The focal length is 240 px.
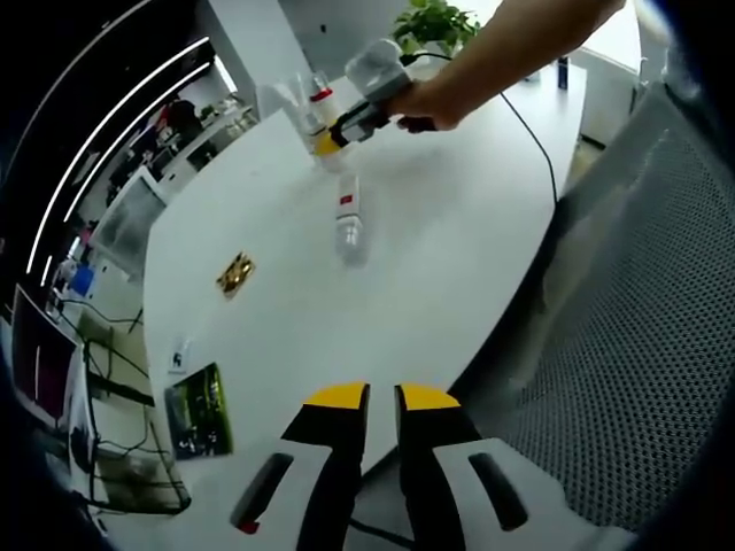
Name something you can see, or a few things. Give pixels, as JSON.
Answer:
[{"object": "potted plant", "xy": [435, 23]}]

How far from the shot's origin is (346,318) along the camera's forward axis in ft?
0.770

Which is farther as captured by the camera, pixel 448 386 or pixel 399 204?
pixel 399 204

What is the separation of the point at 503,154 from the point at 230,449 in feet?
1.751

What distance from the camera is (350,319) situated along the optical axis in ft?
0.763

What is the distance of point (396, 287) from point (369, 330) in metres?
0.049

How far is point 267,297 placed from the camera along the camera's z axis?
28.0 cm

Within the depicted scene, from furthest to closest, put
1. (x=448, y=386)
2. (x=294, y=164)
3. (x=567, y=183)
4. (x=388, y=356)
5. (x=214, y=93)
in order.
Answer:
(x=214, y=93) > (x=294, y=164) > (x=567, y=183) > (x=388, y=356) > (x=448, y=386)

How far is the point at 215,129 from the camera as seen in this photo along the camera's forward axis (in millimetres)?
1824

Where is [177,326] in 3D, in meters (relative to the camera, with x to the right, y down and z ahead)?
(-0.332, 0.088, 0.313)

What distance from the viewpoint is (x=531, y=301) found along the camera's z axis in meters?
0.189

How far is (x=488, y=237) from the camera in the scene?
236 mm

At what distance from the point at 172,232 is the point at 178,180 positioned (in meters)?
1.703

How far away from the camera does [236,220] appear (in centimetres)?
41.0

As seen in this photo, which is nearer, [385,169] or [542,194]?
[542,194]

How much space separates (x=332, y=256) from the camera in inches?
11.16

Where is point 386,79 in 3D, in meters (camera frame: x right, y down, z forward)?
(0.017, -0.228, 0.217)

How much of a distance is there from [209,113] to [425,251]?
5907 mm
